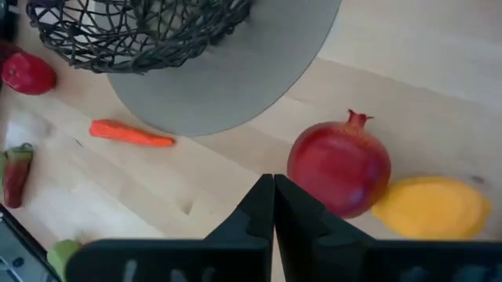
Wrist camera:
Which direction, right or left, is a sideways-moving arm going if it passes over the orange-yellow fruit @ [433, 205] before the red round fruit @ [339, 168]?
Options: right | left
left
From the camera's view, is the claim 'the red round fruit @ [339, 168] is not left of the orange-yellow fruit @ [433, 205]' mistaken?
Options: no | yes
yes
